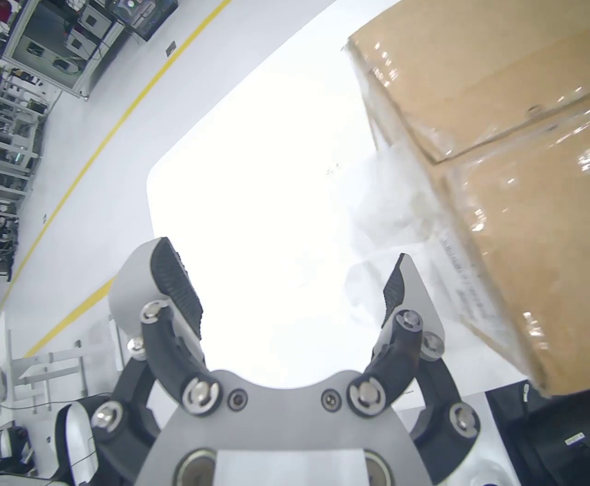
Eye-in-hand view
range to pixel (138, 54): 203.4 centimetres
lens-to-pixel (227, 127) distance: 42.9 centimetres
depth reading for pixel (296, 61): 37.0 centimetres
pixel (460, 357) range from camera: 22.6 centimetres
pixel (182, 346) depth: 7.5 centimetres
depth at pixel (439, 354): 8.0 centimetres
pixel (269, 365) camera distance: 32.7 centimetres
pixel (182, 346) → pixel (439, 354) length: 9.4 centimetres
